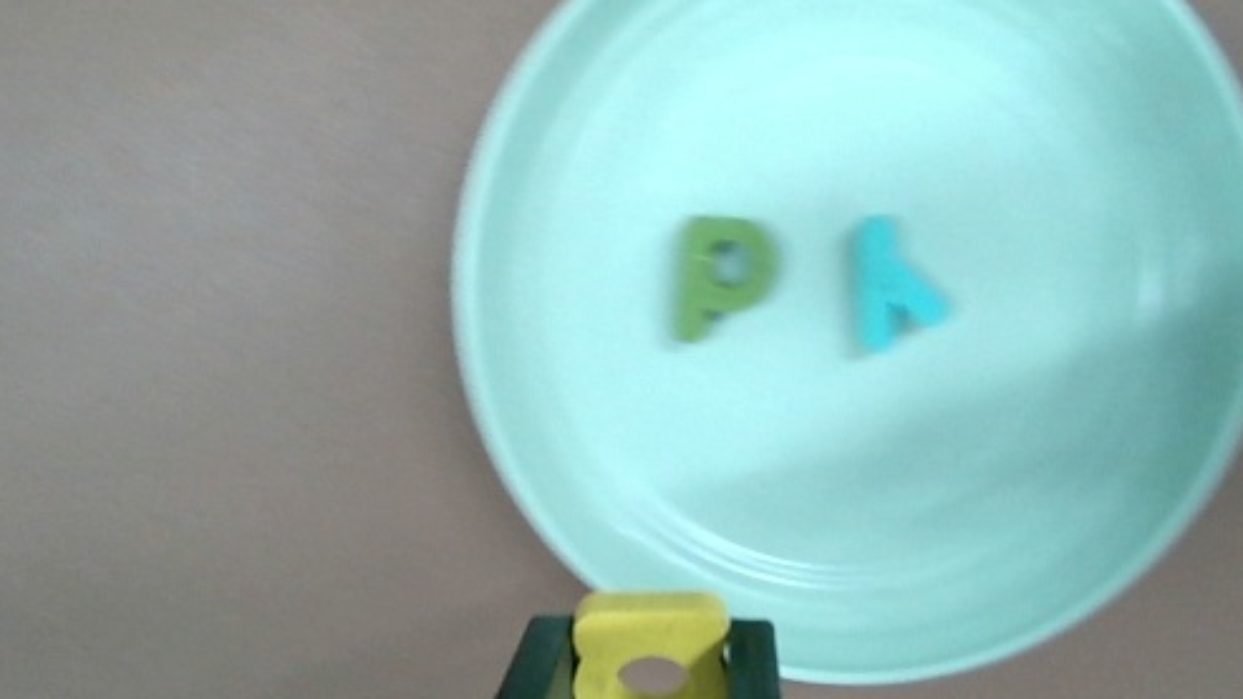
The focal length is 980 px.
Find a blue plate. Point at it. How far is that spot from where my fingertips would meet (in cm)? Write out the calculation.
Where the fingertips would meet: at (655, 680), depth ≈ 16.4 cm
Blue plate: at (906, 69), depth ≈ 24.6 cm
Forward = object depth - fingertip depth = 24.6 - 16.4 = 8.2 cm
Right of the fingertips ≈ 5.8 cm
Down from the fingertips ≈ -12.4 cm
Distance = √(forward² + right² + down²) = √(8.2² + 5.8² + (-12.4)²) = 16.0 cm
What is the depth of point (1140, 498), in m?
0.254
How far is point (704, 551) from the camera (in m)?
0.259
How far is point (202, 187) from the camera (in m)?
0.251
